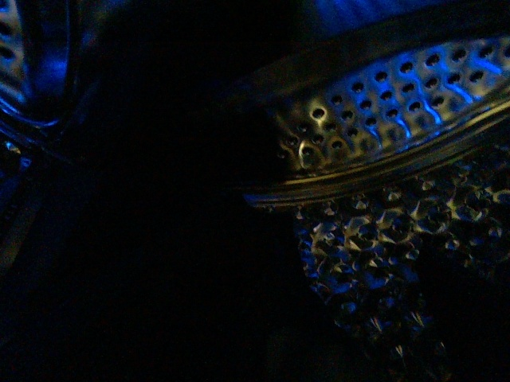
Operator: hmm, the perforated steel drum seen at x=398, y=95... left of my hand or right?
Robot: right
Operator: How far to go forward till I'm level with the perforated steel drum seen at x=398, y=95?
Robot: 227 millimetres
